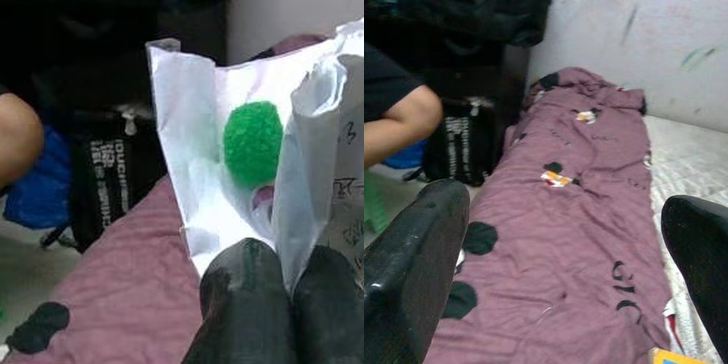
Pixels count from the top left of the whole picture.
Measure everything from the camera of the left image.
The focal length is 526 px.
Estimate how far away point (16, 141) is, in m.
0.92
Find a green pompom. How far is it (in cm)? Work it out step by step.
Location: (252, 137)
Opposite edges: (252, 102), (252, 189)
Size in pixels = 189 - 102 = 87 px
Real size ≈ 2.0 cm
Depth = focal length × real size / size in pixels = 526 × 2.0 / 87 = 12.1 cm
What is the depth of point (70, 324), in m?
0.62
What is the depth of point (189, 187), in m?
0.12
